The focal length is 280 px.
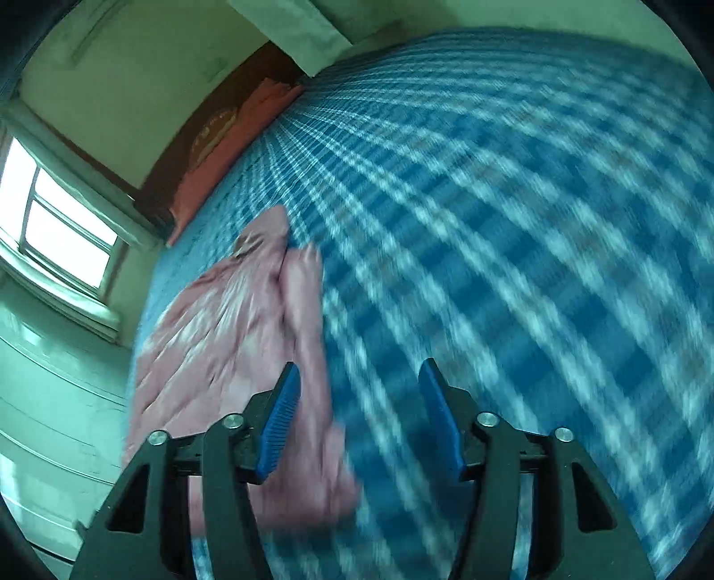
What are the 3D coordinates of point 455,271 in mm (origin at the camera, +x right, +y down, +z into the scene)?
(58, -18, 163)

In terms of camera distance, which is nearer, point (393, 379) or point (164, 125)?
point (393, 379)

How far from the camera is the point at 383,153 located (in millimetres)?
277

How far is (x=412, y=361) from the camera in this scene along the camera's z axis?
6.11 inches

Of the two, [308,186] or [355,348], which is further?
[308,186]

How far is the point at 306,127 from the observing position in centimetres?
54.9

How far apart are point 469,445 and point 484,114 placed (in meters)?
0.277

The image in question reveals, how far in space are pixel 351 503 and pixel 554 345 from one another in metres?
0.140

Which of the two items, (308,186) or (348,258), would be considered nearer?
(348,258)

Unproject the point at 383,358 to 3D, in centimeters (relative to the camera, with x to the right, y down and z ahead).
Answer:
(1.3, 3.6, 16.8)

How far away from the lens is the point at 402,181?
0.233 metres

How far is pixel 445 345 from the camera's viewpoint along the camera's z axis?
148 mm

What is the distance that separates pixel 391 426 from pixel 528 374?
8.0cm

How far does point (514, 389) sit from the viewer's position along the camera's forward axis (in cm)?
11.5

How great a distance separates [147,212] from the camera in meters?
1.388

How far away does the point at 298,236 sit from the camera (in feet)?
0.976

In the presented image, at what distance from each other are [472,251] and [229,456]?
0.537 feet
